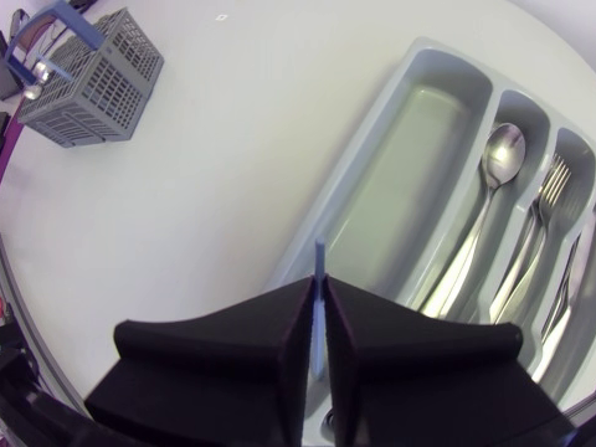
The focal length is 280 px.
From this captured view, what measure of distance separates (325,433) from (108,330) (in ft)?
0.89

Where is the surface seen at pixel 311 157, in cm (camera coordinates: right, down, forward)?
(1.2, -6.2, 26.0)

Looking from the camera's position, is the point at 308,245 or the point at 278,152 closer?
the point at 308,245

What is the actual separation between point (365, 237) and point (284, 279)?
7.9 cm

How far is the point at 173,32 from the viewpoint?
1.189ft

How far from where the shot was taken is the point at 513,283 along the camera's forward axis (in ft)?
0.63

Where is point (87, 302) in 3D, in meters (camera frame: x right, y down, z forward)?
(-0.281, 0.107, 0.287)

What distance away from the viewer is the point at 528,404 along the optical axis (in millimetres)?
26

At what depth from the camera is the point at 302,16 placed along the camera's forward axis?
0.31m

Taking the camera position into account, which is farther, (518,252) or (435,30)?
(435,30)

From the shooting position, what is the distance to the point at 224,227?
264mm

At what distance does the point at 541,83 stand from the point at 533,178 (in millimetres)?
184

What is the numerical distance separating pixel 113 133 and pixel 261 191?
0.752ft

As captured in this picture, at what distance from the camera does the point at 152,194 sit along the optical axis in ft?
0.96

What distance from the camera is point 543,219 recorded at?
0.631 ft

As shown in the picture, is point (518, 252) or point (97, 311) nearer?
point (518, 252)

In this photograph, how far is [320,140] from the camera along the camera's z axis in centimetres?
26.1

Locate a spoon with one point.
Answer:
(498, 152)
